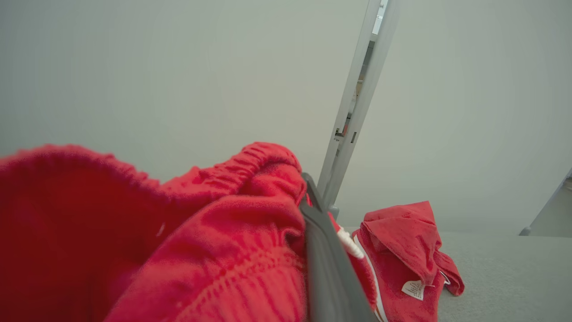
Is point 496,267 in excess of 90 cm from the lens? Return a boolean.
False
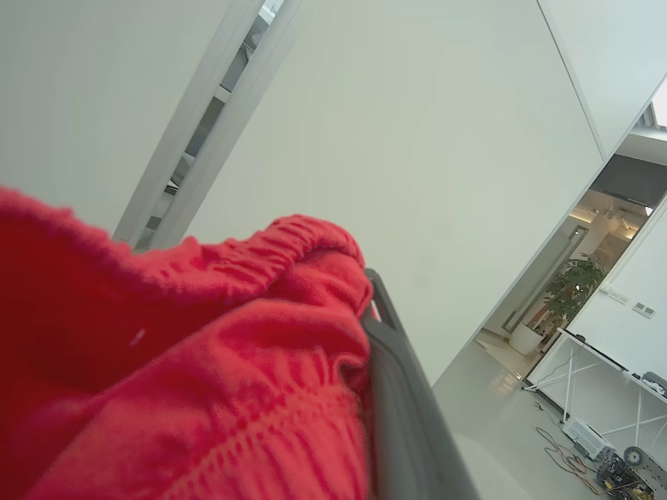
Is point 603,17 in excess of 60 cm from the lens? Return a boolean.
True
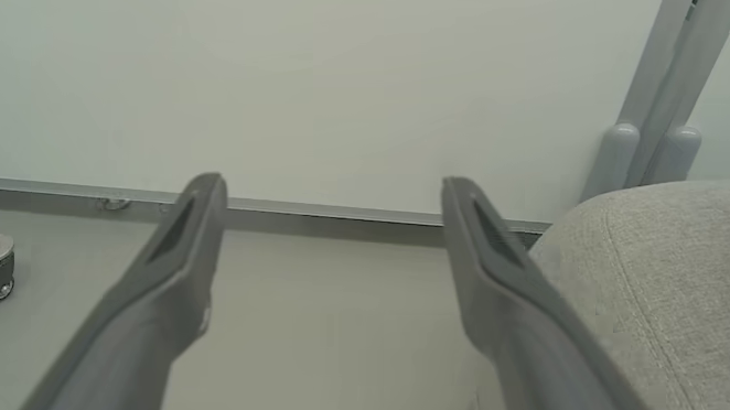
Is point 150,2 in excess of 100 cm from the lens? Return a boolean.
False
